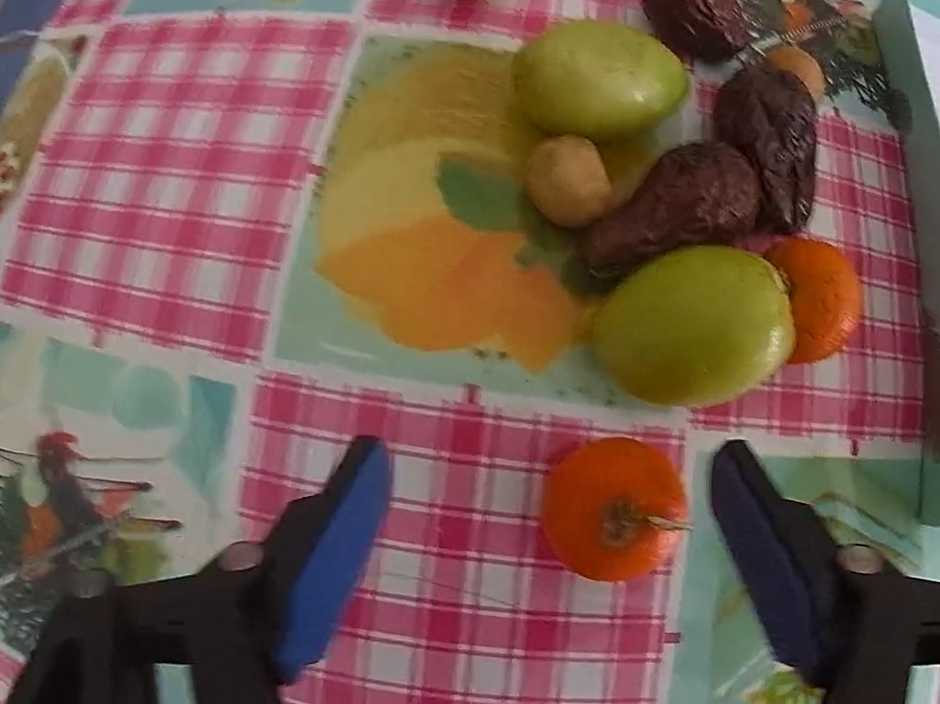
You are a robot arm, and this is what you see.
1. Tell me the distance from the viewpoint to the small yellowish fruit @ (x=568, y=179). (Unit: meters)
About 0.147 meters.
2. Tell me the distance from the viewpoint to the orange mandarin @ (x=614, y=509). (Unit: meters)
About 0.116 meters.
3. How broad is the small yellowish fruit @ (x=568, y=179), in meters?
About 0.022 meters.
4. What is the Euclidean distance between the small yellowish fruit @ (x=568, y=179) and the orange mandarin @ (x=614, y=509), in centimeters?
About 8.4 centimeters.
